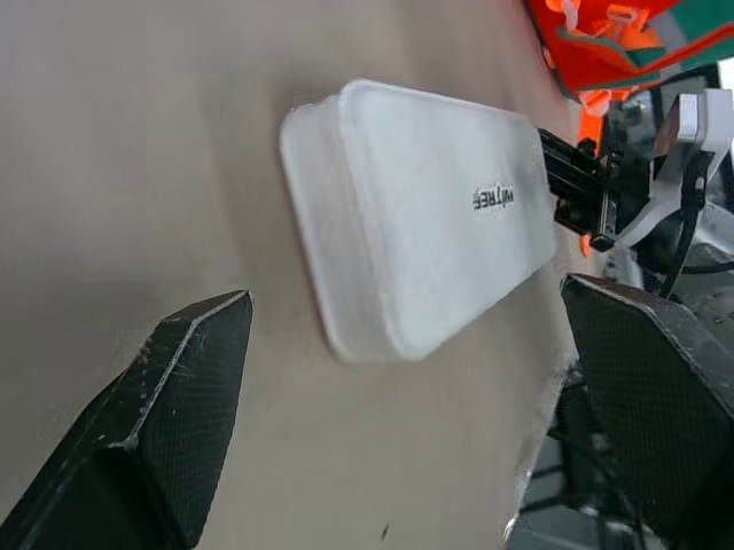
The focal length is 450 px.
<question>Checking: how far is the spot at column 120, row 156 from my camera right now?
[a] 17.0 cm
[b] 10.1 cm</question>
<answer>b</answer>
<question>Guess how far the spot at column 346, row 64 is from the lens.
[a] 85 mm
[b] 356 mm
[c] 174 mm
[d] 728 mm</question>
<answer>c</answer>
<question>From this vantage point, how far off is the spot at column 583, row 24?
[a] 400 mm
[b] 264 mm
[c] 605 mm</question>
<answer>a</answer>
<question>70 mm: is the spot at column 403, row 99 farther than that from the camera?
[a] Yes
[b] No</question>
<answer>a</answer>
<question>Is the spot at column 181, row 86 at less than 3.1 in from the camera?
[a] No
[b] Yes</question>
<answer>a</answer>
